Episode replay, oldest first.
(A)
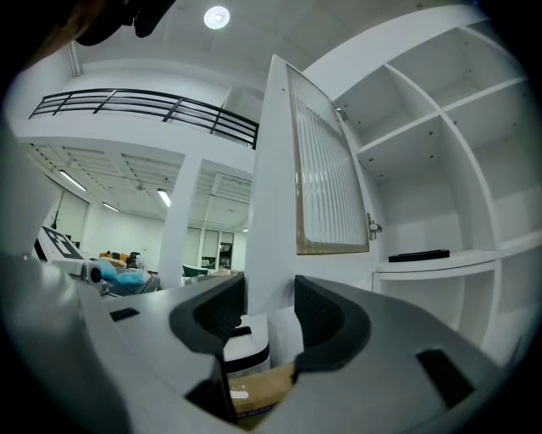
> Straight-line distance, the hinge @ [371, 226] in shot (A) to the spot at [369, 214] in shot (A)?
About 2.9 cm, straight-line.
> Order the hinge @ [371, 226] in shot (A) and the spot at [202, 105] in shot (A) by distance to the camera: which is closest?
The hinge @ [371, 226] in shot (A), it seems.
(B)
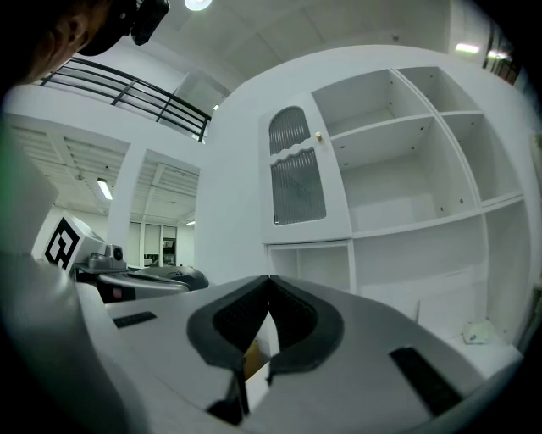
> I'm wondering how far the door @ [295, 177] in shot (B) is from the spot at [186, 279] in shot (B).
Looks like 85.4 cm.
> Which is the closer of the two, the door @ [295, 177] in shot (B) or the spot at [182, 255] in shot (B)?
That's the door @ [295, 177] in shot (B).
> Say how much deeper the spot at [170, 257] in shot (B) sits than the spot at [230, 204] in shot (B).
Depth difference is 401.3 cm.
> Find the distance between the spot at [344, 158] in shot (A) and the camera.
21.6 cm.
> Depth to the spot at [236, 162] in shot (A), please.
Estimated at 165.2 cm.
